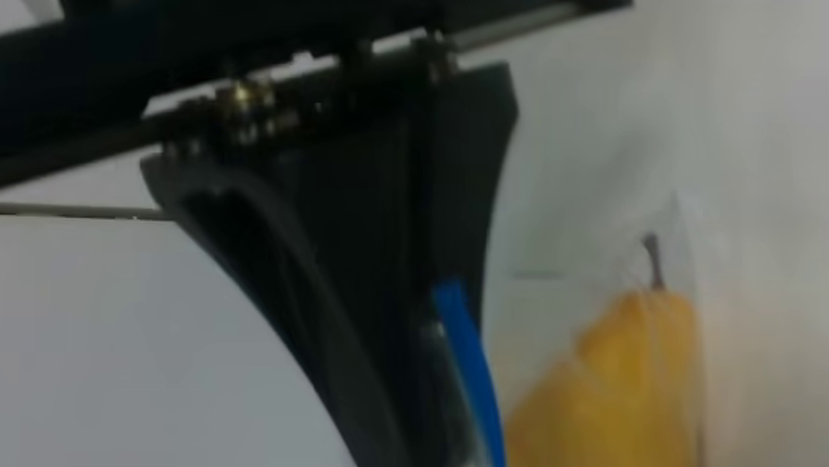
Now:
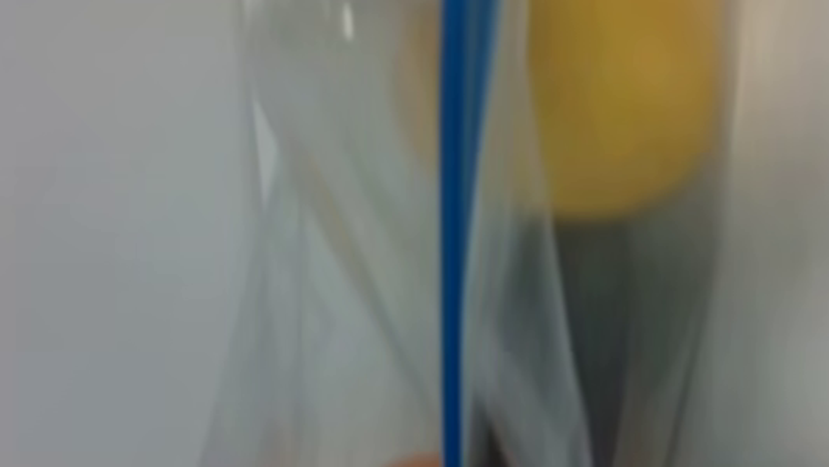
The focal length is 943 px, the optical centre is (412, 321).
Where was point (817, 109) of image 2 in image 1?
out of view
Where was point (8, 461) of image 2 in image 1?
out of view
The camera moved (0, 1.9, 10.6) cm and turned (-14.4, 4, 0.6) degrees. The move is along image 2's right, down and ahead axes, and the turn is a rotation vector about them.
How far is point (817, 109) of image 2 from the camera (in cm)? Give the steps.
In image 1: out of view, so can't triangulate
Estimated depth: about 18.5 cm
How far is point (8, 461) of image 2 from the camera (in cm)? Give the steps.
In image 1: out of view, so can't triangulate
Estimated depth: about 40.2 cm
